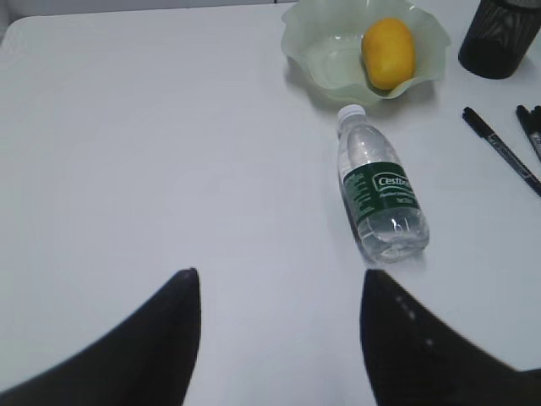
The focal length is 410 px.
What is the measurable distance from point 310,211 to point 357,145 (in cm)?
8.0

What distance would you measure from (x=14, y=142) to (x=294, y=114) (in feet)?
1.04

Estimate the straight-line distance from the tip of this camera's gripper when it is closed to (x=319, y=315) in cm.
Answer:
25.1

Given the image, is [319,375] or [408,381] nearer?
[408,381]

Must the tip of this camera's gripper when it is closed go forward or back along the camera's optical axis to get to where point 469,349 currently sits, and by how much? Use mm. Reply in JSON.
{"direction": "back", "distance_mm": 41}

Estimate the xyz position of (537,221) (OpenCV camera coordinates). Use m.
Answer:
(0.267, 0.033, 0.420)

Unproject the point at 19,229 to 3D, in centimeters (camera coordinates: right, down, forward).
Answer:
(-23.9, 4.0, 40.1)

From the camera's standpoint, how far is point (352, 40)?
59.2 centimetres

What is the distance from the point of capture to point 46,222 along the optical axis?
407 millimetres

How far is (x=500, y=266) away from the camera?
38.8 cm

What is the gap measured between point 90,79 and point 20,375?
1.161 ft

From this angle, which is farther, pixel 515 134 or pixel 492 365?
pixel 515 134

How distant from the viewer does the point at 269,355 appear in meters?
0.34

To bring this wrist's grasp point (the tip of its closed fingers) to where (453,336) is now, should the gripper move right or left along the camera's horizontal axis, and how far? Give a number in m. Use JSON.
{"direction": "right", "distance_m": 0.034}

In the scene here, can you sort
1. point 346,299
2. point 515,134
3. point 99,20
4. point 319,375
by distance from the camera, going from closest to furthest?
1. point 319,375
2. point 346,299
3. point 515,134
4. point 99,20

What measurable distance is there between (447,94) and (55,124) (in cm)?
48.0

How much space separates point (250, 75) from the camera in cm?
54.8

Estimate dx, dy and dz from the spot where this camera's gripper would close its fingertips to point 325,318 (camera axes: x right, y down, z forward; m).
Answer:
(0.044, 0.076, 0.235)

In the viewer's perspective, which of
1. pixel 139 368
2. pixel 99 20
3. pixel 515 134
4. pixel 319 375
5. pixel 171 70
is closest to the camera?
pixel 139 368

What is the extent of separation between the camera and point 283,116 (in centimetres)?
50.3

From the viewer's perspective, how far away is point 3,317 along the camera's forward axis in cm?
35.0

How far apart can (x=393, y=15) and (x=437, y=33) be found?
0.242 feet

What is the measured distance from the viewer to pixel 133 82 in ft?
1.75

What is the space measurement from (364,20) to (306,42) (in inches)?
3.78

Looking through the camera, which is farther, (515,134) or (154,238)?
(515,134)

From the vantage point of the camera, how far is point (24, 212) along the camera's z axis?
16.25 inches

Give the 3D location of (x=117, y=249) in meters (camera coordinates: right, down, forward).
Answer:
(-0.143, 0.058, 0.390)
